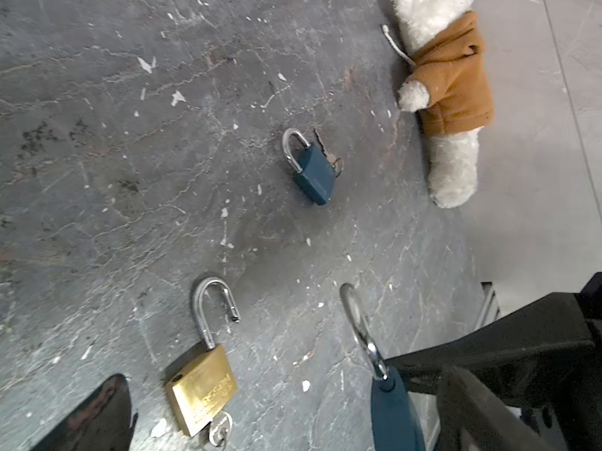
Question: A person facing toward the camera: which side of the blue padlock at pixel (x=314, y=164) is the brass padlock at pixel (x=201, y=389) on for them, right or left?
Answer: Right.

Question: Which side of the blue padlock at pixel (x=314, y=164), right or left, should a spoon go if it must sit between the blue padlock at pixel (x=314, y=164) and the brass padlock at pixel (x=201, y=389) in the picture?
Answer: Left.

